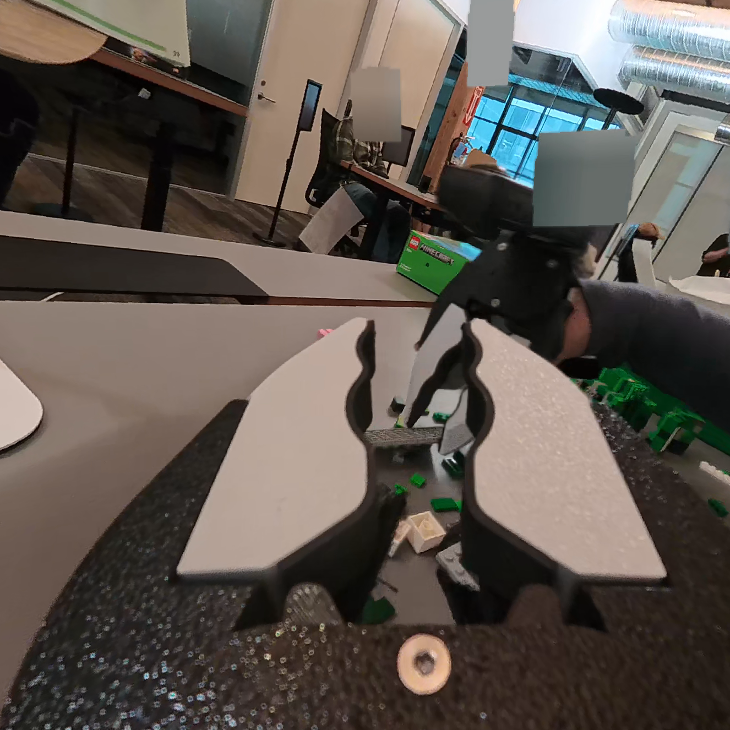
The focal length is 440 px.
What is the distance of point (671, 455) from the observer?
18.44 inches

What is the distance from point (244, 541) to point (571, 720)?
0.05 meters

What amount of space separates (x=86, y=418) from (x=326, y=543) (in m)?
0.22

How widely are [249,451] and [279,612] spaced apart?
0.03 metres

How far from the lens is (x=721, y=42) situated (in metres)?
3.53

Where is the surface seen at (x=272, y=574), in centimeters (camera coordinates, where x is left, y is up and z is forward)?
(1.2, -2.9, 6.5)

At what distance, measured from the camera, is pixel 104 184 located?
10.388 feet

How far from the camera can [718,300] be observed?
0.46 meters

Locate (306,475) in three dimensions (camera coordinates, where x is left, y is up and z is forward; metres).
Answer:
(0.009, -0.019, 0.079)

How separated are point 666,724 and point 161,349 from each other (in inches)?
12.98

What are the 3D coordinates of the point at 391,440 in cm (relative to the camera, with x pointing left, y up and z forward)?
(-2.0, -5.0, 29.1)

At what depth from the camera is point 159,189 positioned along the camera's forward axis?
1888mm

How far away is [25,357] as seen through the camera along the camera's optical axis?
0.27 m

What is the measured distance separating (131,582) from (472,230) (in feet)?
0.71

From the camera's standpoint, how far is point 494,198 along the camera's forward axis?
21.4 cm

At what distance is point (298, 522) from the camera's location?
71 millimetres

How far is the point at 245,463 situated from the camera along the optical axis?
0.271 ft
